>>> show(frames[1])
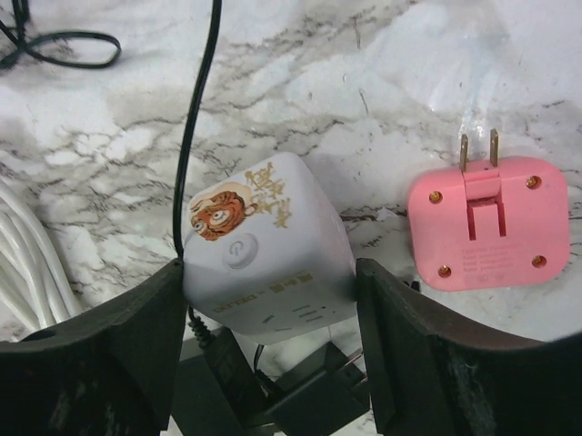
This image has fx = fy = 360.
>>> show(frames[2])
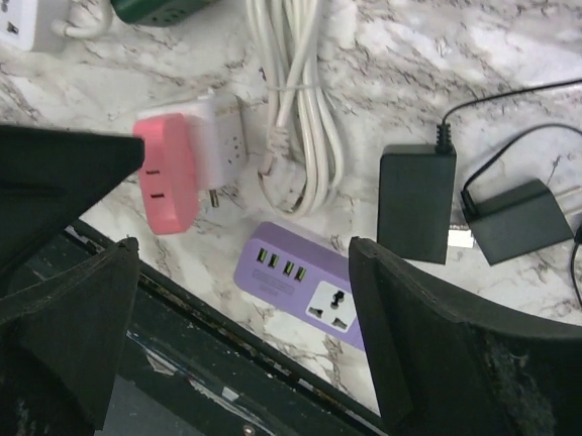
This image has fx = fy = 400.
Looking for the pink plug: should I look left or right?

left

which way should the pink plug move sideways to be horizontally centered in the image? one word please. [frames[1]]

left

